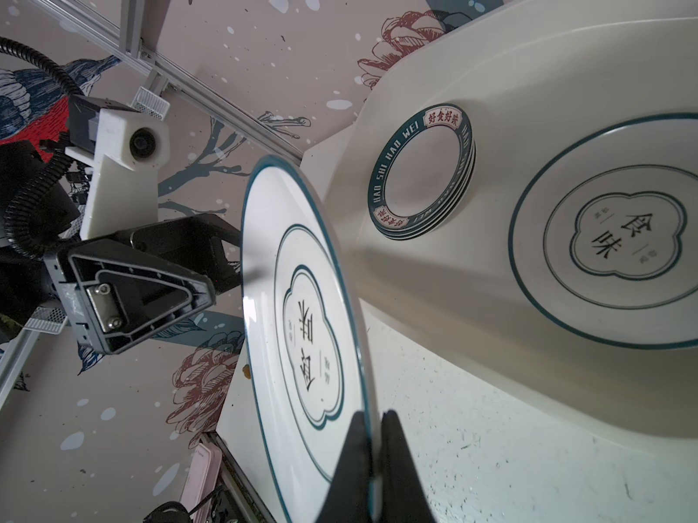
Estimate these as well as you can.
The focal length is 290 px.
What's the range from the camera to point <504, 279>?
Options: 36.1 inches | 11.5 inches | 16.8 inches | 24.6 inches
11.5 inches
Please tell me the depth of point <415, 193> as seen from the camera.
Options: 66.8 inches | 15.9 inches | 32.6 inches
15.9 inches
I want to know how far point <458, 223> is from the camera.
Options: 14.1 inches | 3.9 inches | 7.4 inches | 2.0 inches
14.1 inches
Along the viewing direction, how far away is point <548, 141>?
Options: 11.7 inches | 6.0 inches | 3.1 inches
11.7 inches
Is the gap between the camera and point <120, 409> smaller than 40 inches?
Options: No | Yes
Yes
